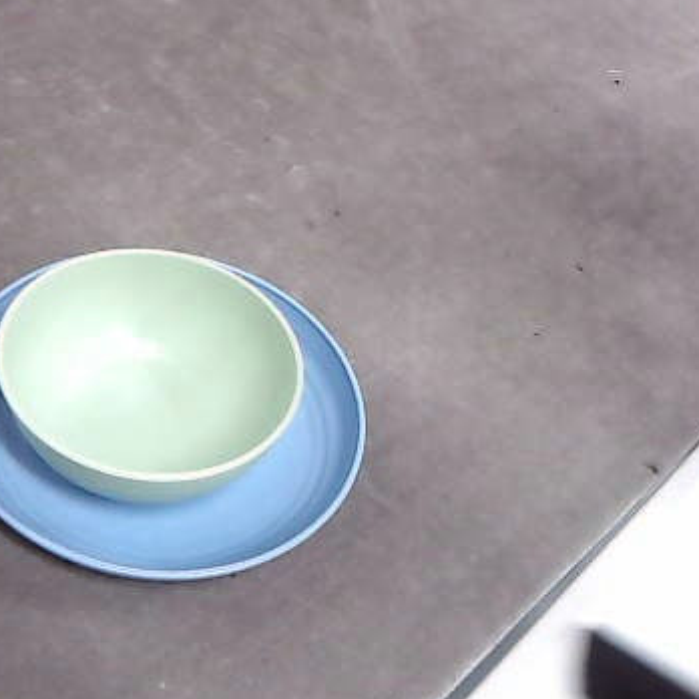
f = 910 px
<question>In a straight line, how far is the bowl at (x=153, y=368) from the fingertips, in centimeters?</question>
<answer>35.1 centimeters</answer>
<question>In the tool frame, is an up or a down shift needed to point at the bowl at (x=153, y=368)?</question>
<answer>down</answer>
